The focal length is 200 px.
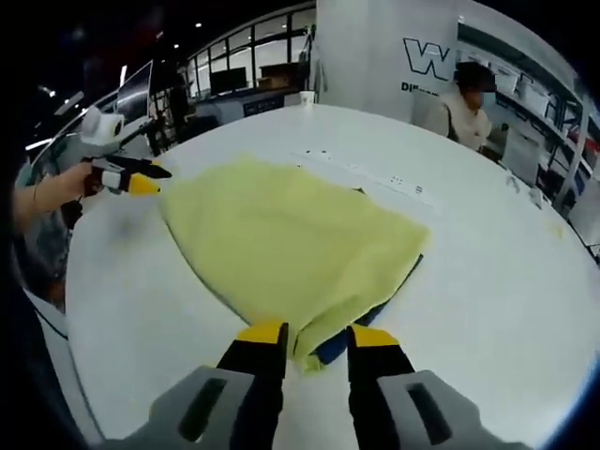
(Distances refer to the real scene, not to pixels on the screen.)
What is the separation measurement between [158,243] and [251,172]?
0.194 meters

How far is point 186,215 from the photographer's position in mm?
243

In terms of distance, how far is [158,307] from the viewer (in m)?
0.151

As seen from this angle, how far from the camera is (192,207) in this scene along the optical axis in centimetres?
25.3

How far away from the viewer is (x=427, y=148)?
1.525 feet

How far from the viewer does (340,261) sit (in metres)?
0.186

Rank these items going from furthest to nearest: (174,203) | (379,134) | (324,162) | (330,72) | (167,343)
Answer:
1. (330,72)
2. (379,134)
3. (324,162)
4. (174,203)
5. (167,343)

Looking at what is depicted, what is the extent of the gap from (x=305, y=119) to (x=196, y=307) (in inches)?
26.40

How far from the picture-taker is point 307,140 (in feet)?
1.480

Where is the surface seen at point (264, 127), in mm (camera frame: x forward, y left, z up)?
(559, 144, 345)

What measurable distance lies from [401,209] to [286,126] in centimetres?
47.4

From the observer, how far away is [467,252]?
201 mm

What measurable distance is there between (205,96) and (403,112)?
9.449 ft

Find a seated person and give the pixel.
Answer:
(461, 104)

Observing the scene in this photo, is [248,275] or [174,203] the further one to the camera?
[174,203]

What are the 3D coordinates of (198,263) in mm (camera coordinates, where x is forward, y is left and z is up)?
(189, 121, -32)

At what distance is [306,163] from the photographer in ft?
1.157

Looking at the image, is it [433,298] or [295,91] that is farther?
[295,91]
